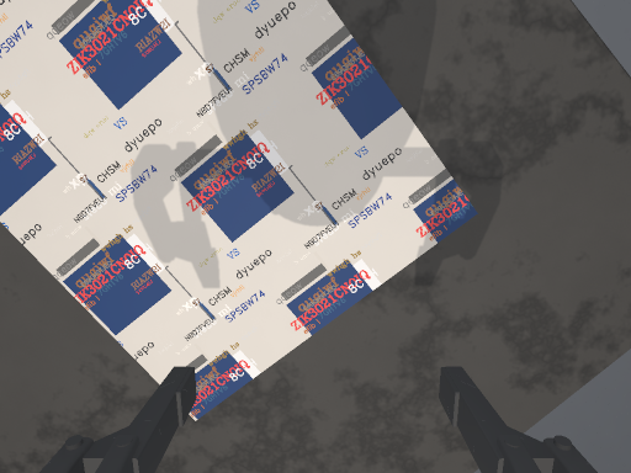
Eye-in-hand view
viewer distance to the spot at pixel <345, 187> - 0.217 m.
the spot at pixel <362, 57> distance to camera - 0.203 m.
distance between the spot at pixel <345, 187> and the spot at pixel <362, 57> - 0.067 m.
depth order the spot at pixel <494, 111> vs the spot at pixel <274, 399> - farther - The spot at pixel <274, 399>.
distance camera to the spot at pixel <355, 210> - 0.219 m.
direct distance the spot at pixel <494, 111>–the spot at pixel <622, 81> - 0.067 m.
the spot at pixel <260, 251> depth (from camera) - 0.224 m.
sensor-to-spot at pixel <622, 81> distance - 0.207 m.
